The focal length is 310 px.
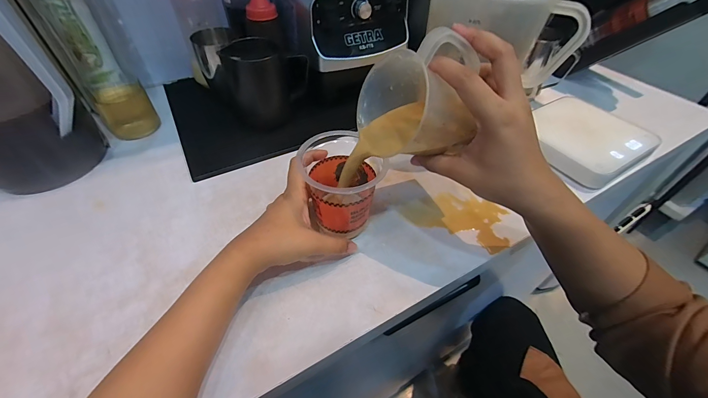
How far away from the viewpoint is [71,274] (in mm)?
329

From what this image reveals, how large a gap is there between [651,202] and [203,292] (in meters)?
1.813

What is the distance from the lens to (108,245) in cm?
35.4

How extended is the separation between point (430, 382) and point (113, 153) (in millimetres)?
1137

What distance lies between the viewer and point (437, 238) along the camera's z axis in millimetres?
370

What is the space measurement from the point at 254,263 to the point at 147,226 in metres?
0.193

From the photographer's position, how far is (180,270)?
335 millimetres

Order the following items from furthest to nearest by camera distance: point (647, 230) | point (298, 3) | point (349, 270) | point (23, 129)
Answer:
point (647, 230) → point (298, 3) → point (23, 129) → point (349, 270)

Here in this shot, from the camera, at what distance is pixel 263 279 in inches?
12.96

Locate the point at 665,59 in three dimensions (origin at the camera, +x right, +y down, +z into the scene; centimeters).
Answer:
(92.2, -41.5, 90.5)

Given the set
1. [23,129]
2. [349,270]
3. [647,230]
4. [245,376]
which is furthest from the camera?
[647,230]

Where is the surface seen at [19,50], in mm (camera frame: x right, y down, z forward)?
(-319, -142, 291)

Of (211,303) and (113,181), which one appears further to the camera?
(113,181)

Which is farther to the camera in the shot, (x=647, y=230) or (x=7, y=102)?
(x=647, y=230)

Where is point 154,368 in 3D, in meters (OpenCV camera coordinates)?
(-0.139, 0.118, 0.212)

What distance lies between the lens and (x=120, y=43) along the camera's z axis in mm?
521

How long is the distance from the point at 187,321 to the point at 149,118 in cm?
39.7

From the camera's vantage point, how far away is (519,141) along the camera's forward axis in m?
0.244

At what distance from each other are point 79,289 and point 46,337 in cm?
4.8

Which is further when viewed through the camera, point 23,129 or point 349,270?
point 23,129

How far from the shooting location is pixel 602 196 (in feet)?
3.281

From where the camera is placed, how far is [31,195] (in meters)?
0.408

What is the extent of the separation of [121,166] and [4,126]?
118 millimetres
